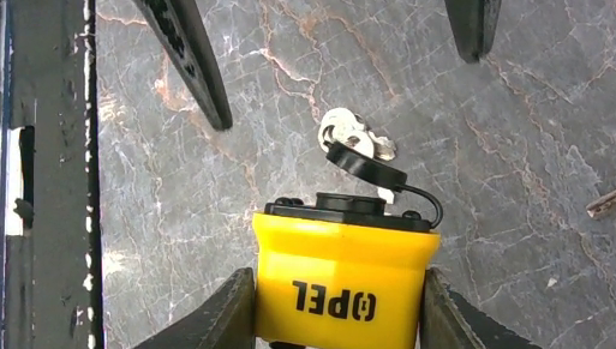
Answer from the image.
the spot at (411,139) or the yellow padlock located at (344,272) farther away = spot at (411,139)
